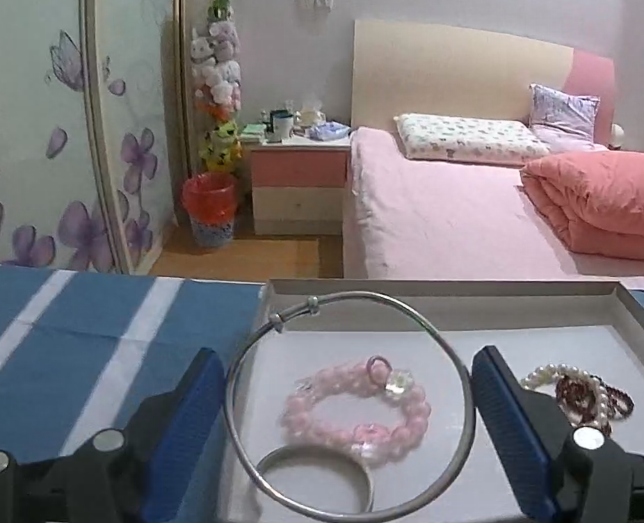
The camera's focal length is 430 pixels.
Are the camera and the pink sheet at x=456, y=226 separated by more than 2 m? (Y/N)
N
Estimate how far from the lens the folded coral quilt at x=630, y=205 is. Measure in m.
0.95 m
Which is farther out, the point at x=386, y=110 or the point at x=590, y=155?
The point at x=386, y=110
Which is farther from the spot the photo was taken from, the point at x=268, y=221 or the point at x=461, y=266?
The point at x=268, y=221
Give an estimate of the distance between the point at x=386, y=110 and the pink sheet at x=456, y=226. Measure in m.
1.02 m
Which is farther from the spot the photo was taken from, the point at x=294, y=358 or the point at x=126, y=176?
The point at x=126, y=176
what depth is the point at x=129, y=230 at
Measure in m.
1.60 m
